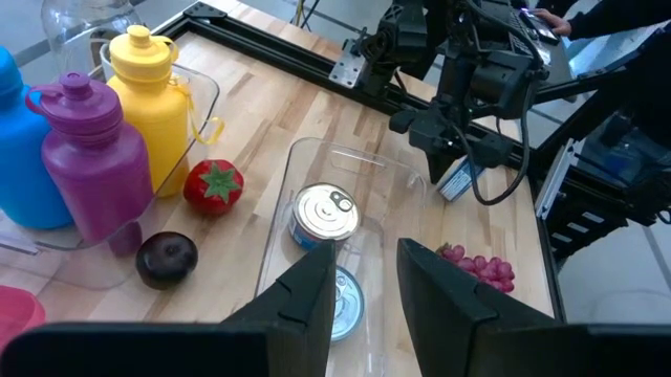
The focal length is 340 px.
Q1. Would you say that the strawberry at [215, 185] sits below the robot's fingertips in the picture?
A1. no

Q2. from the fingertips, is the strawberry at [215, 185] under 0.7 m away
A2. yes

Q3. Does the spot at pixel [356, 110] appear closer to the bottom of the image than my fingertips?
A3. no

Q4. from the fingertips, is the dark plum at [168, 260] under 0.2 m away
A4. no

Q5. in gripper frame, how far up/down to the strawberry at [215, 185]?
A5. down by 0.069 m

